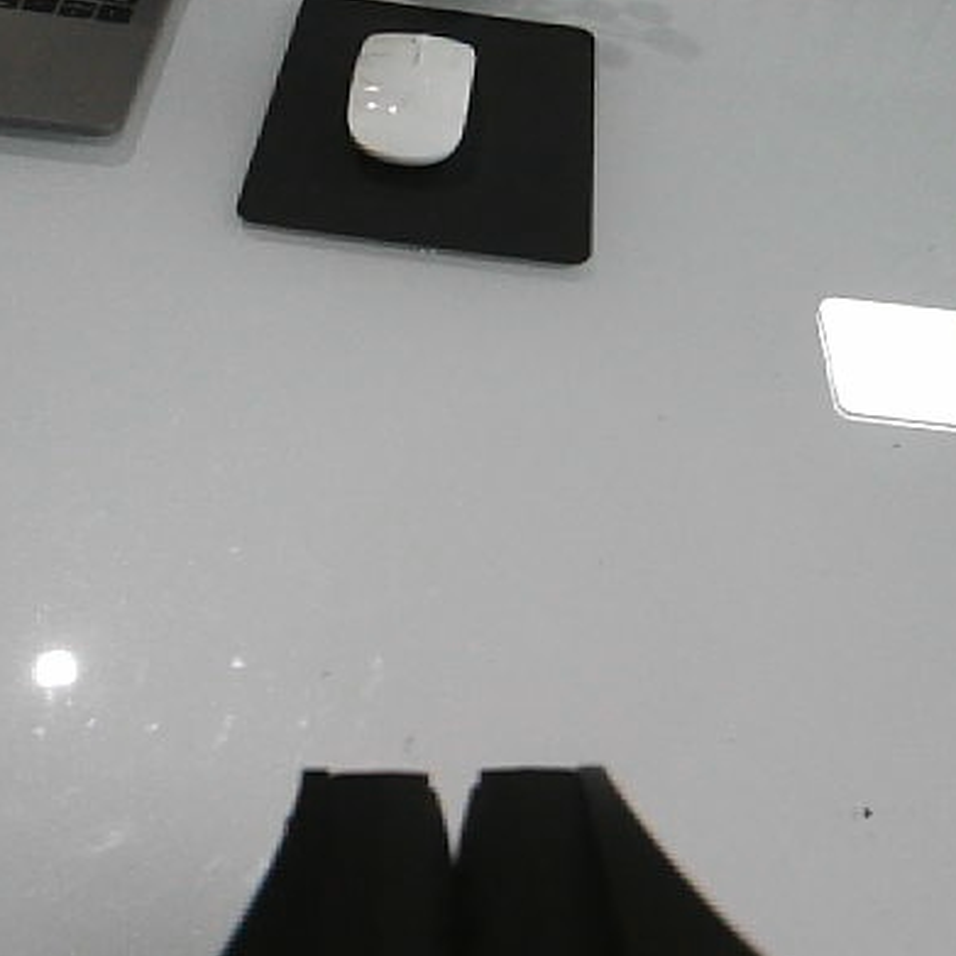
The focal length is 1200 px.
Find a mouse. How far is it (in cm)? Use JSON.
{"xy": [411, 96], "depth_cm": 58.1}
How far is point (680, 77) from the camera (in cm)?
65.7
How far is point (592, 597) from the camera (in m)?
0.434
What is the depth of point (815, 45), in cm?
69.1
